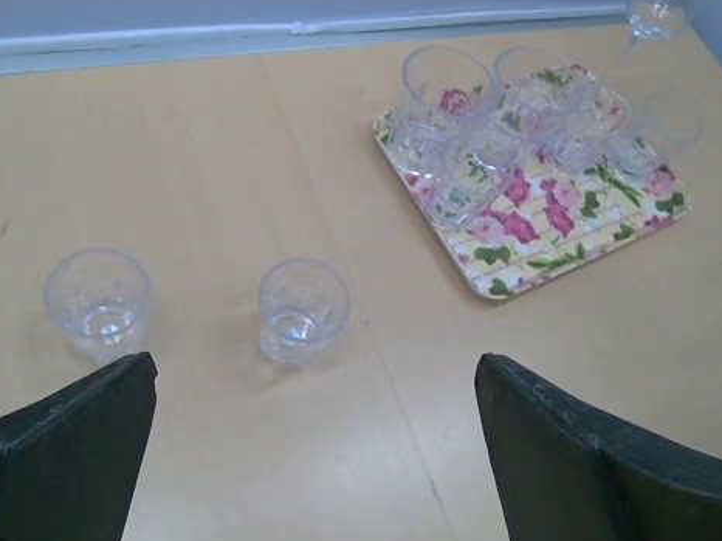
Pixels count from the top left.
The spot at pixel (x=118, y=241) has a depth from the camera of 47.1 centimeters.
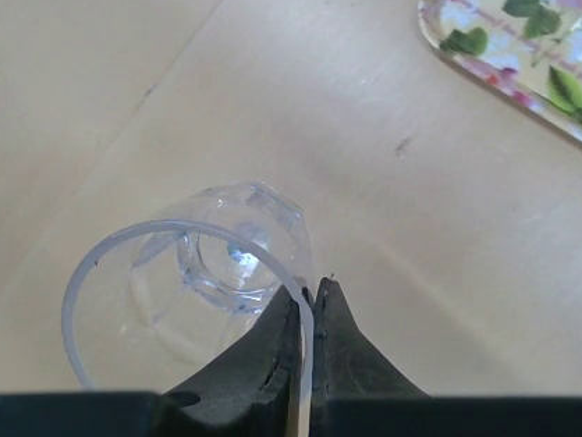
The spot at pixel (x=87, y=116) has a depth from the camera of 35.7 centimeters.
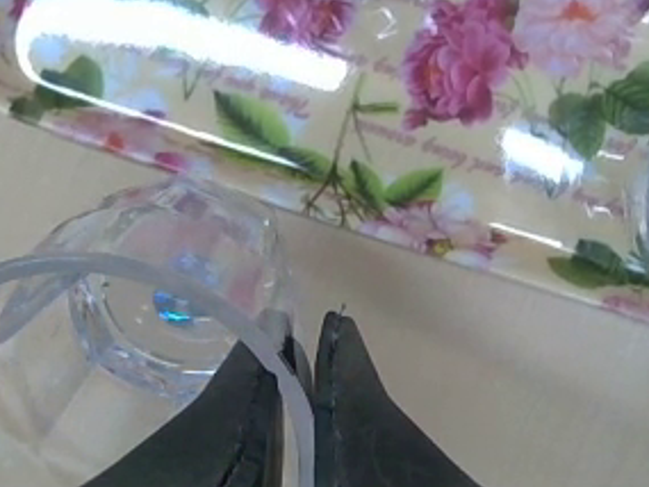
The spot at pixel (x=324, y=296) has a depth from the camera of 25.7 centimeters.
